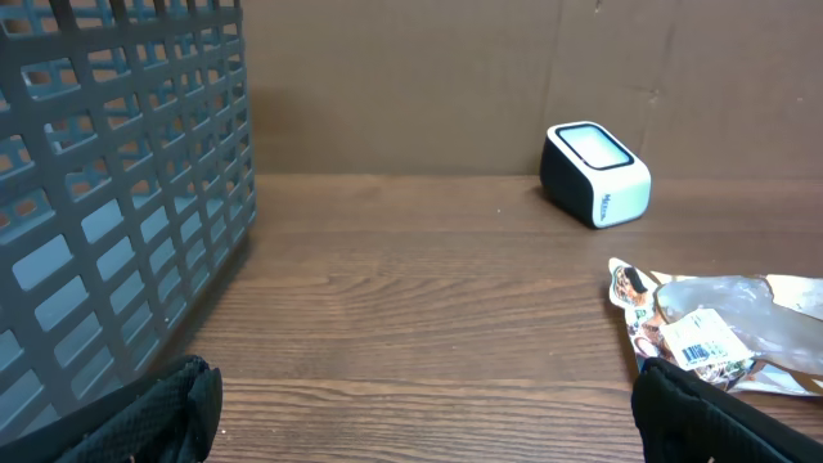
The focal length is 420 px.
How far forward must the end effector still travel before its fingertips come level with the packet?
163 millimeters
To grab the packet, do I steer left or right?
right
